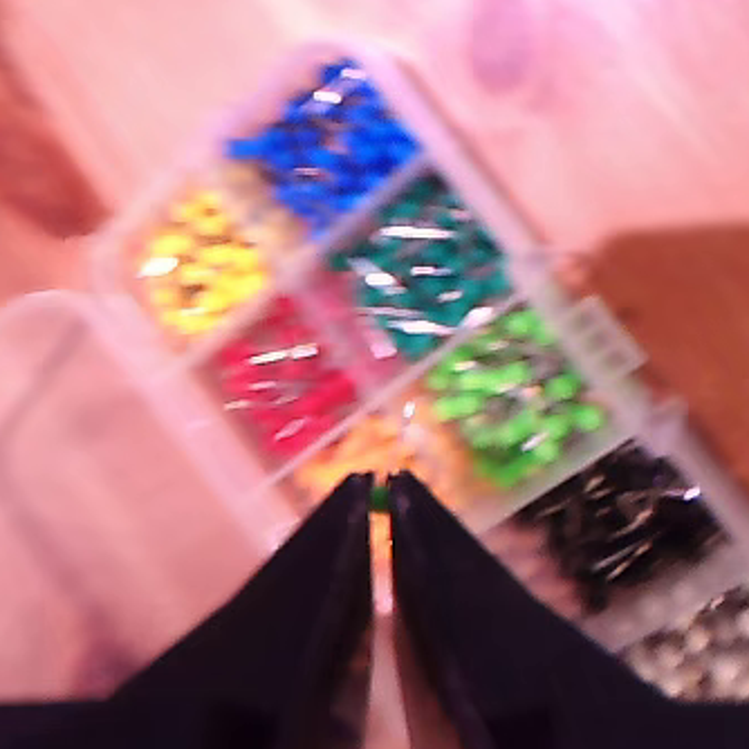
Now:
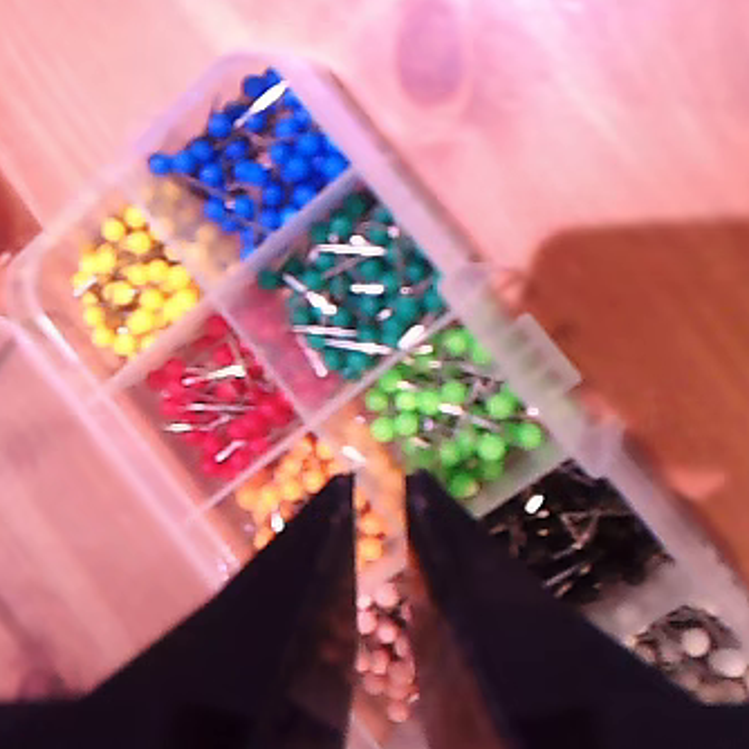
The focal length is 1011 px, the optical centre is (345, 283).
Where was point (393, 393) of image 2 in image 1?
[456, 373]
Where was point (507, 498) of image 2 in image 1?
[565, 479]
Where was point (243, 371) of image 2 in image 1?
[308, 350]
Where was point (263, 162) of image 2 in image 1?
[332, 147]
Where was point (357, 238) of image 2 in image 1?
[424, 222]
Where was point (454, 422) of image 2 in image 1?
[514, 403]
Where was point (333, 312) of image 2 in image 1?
[398, 294]
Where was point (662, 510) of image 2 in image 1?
[721, 491]
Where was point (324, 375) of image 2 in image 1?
[388, 355]
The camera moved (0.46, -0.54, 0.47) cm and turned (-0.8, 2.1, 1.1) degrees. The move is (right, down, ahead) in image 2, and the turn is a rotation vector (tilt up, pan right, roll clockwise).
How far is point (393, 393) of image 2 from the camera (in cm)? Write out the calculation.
Same point in image 1: (456, 373)
Lens distortion: small
Without the rotation = (456, 373) rotated by (0.8, -2.1, -1.1) degrees = (420, 357)
Parallax in y = 357 - 393 = -36 px
Pixels from centre = 357 - 283 = 74 px
Depth = (focal length * move down - pixels from centre * move ahead) / parallax = (1011 * (-0.54) - 74 * 0.47) / (-36) = (-545.94 - 34.78) / (-36) = -580.72 / (-36) = 16.1 cm
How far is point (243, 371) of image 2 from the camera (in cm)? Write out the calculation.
Same point in image 1: (308, 350)
Lens distortion: small
Without the rotation = (308, 350) rotated by (0.8, -2.1, -1.1) degrees = (272, 337)
Parallax in y = 337 - 371 = -34 px
Pixels from centre = 337 - 283 = 54 px
Depth = (focal length * move down - pixels from centre * move ahead) / parallax = (1011 * (-0.54) - 54 * 0.47) / (-34) = (-545.94 - 25.38) / (-34) = -571.32 / (-34) = 16.8 cm
